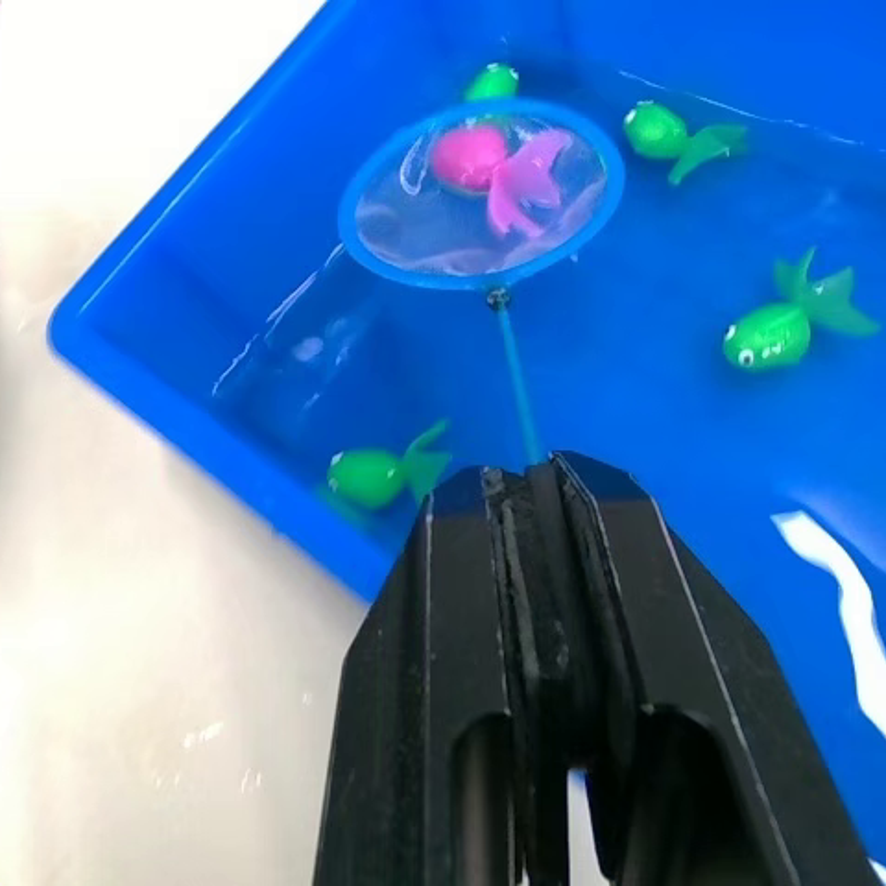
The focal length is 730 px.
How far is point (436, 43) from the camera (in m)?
0.249
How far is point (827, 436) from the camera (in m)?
0.187
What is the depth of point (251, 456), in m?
0.163
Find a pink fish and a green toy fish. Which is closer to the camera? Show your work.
Pink fish: at (471, 161), depth: about 18.9 cm
Green toy fish: at (656, 133), depth: about 22.9 cm
Depths: 18.9 < 22.9
Closer: pink fish
